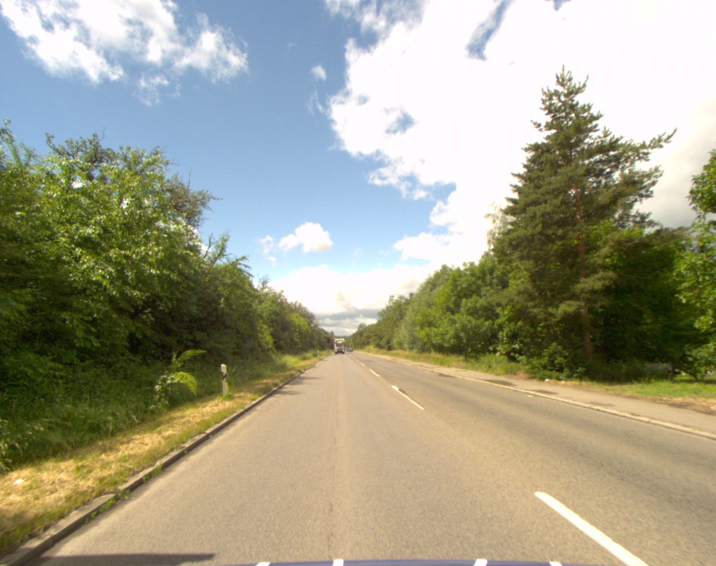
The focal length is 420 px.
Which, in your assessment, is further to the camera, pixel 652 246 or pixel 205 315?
pixel 205 315

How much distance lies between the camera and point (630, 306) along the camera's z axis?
64.2 feet

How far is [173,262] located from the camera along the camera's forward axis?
1458 centimetres

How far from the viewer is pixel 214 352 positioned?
811 inches

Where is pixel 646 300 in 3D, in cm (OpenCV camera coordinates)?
(1289, 92, 1969)

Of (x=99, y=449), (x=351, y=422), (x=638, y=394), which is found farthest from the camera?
(x=638, y=394)

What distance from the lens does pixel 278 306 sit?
5042 centimetres

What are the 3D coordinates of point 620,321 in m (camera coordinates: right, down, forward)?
(13.78, 2.17, 22.87)

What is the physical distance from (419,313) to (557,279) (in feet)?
112

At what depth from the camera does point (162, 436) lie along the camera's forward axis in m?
7.01

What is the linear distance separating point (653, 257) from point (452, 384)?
33.1 feet

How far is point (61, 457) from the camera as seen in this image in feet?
19.8

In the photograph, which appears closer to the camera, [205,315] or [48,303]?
[48,303]

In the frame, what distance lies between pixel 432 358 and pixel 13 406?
1354 inches

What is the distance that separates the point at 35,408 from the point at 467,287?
1036 inches

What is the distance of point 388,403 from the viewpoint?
1171 cm

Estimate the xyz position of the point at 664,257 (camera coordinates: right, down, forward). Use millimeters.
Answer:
(13029, -921, 19035)

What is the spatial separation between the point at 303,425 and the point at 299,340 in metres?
51.2

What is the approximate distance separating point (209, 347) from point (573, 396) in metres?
15.3

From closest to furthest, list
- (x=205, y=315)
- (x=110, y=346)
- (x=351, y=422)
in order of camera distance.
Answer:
(x=351, y=422) → (x=110, y=346) → (x=205, y=315)

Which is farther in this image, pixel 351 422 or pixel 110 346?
pixel 110 346

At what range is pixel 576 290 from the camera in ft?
53.4

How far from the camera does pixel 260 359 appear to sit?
29235mm
